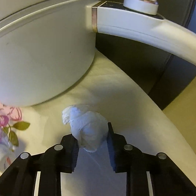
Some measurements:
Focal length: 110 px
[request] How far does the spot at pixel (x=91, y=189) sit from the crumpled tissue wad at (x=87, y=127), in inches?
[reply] Around 2.8 inches, point to point.
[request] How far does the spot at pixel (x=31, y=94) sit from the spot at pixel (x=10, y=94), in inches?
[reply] Around 1.0 inches, point to point.
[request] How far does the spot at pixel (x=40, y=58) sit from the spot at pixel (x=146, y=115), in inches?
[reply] Around 5.3 inches, point to point.
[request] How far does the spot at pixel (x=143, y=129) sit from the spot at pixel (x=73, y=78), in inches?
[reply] Around 4.2 inches, point to point.
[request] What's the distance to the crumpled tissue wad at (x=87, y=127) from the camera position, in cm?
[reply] Looks like 9.5 centimeters.
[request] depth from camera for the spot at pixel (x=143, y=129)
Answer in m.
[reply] Depth: 0.126 meters.
